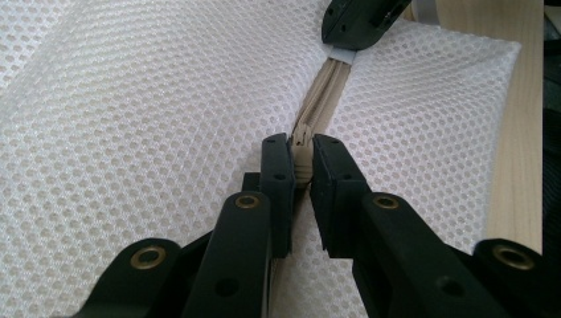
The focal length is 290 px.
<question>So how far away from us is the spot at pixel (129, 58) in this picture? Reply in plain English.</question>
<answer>From the lens, the spot at pixel (129, 58) is about 12.2 centimeters away.</answer>
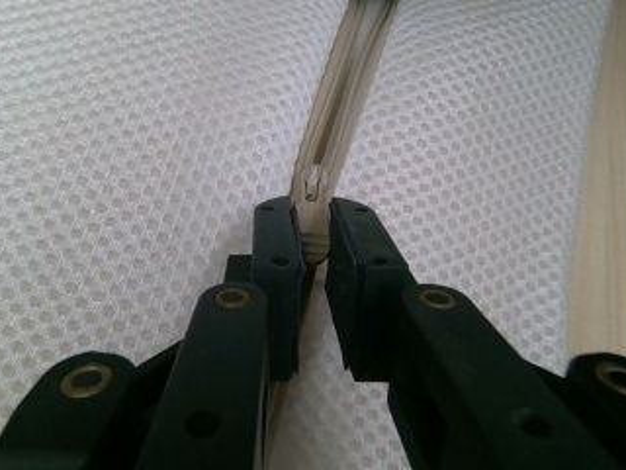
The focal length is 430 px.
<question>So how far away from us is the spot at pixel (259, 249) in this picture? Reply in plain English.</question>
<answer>From the lens, the spot at pixel (259, 249) is about 8.1 centimeters away.</answer>
